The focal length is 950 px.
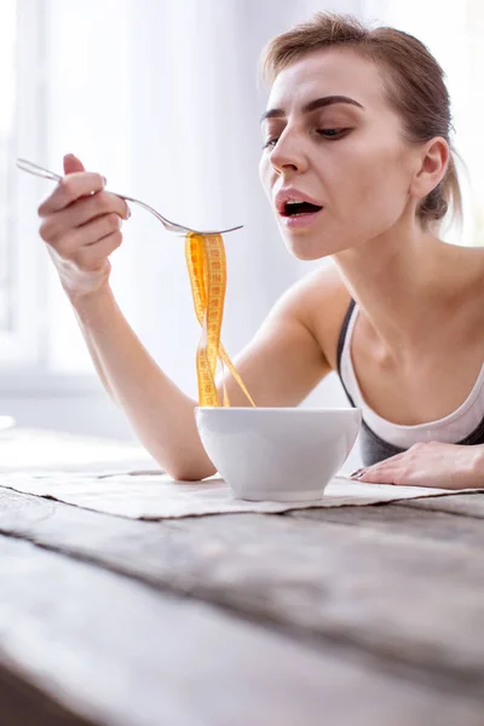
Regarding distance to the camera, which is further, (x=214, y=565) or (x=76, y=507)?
(x=76, y=507)

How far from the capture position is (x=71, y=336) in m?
3.91

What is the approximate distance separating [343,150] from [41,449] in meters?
0.83

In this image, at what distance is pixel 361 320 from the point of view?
190cm

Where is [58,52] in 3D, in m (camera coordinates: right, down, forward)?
(-0.76, -1.29, 3.94)

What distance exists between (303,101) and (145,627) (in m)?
1.15

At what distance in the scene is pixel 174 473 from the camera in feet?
4.54

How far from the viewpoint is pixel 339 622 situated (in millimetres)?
498

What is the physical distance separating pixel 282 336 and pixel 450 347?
36 centimetres

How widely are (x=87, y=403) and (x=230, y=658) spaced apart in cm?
350

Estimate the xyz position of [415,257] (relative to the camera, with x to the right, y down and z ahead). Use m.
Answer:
(0.32, -0.20, 1.75)

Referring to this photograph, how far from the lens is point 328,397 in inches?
131

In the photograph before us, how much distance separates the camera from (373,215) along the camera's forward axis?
1.57 metres

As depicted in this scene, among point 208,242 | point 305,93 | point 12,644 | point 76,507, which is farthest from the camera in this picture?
point 305,93

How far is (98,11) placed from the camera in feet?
12.6

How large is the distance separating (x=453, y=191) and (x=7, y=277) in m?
2.56

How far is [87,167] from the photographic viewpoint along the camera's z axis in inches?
151

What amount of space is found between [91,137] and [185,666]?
3.63 meters

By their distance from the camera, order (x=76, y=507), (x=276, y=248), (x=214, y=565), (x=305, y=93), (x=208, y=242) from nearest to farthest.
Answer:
(x=214, y=565), (x=76, y=507), (x=208, y=242), (x=305, y=93), (x=276, y=248)

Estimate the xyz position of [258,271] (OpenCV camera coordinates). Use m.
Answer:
(0.06, -0.35, 3.60)

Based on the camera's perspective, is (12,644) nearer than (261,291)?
Yes

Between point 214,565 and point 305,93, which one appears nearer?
point 214,565

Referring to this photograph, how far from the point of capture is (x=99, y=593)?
1.89ft
